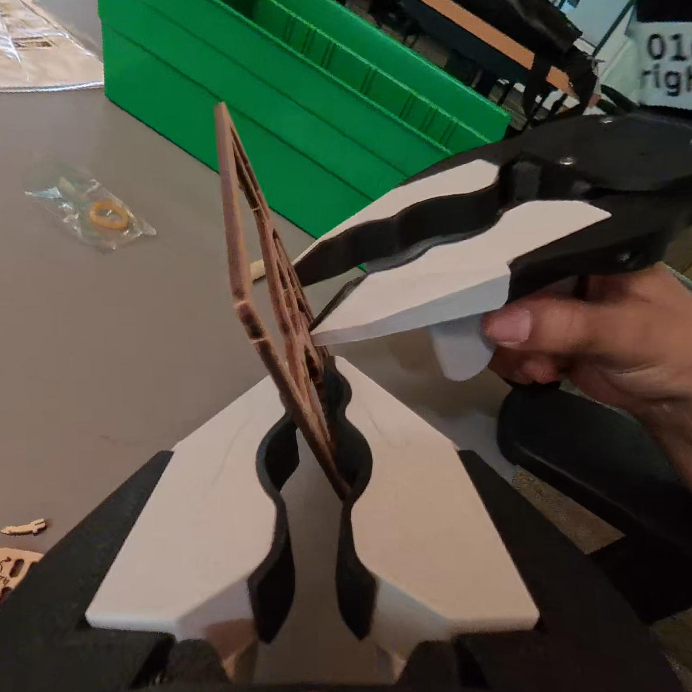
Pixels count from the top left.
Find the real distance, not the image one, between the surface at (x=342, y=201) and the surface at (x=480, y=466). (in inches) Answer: I get 11.2 inches.
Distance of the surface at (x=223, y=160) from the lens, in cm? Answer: Somewhere near 11.1 centimeters.
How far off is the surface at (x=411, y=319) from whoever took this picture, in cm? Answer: I'd estimate 15.3 centimeters.
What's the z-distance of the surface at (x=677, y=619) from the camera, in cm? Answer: It's roughly 131.1 centimeters from the lens.
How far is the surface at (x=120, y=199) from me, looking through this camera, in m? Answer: 0.303 meters or so.
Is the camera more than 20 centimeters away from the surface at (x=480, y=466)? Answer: no
